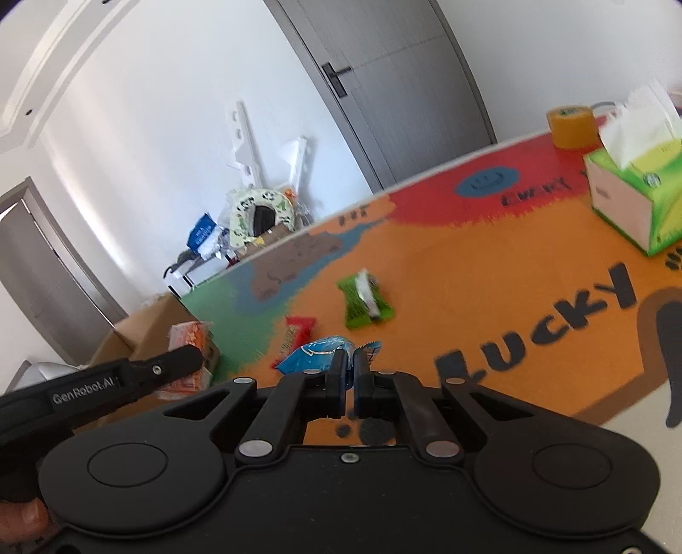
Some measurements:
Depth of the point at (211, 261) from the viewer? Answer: The point at (211, 261) has a depth from the camera of 6.6 ft.
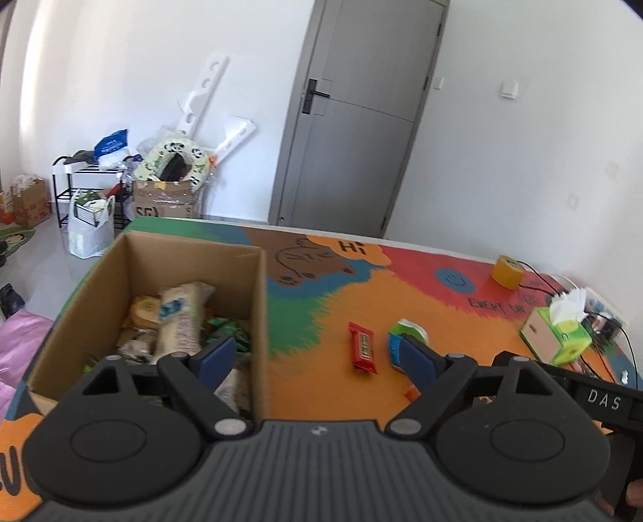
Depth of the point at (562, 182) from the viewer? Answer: The point at (562, 182) has a depth from the camera of 2.4 ft.
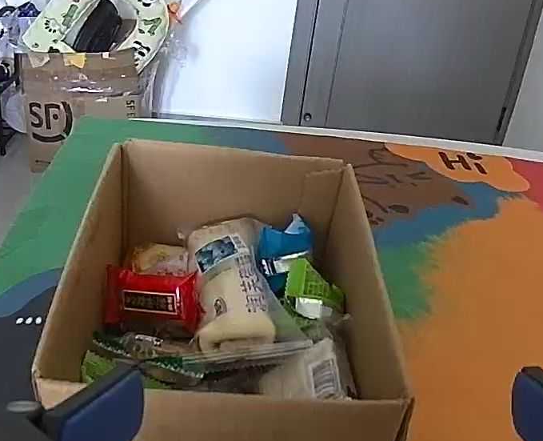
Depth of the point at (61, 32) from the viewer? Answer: The point at (61, 32) has a depth from the camera of 5.2 ft.
